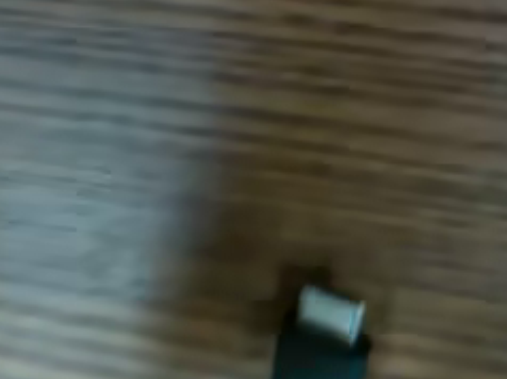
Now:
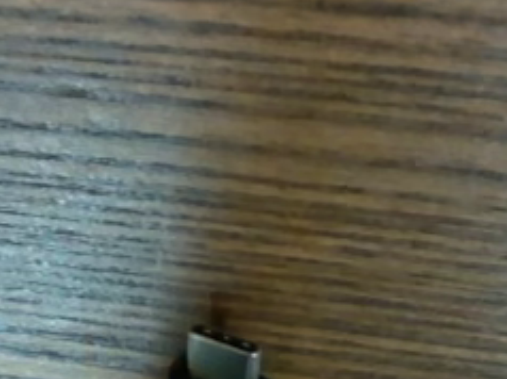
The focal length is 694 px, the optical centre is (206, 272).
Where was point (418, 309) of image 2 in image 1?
[502, 274]
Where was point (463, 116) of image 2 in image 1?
out of view
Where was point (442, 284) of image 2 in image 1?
out of view
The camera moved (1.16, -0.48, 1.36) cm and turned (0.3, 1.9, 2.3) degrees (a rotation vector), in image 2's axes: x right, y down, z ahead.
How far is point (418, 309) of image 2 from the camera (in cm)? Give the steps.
Match in image 1: (502, 274)
Lens distortion: small
With the camera's turn undone = (502, 274) rotated by (-0.3, -1.9, -2.3) degrees = (475, 266)
Parallax in x = 475 - 418 = 57 px
Pixels from centre = 475 - 206 = 269 px
Depth = (focal length * move right - pixels from centre * move ahead) / parallax = (694 * 1.16 - 269 * 1.36) / 57 = (805.04 - 365.84) / 57 = 439.2 / 57 = 7.7 cm
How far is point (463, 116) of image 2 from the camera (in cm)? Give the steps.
Match in image 1: out of view, so can't triangulate
Depth ~ 6.2 cm
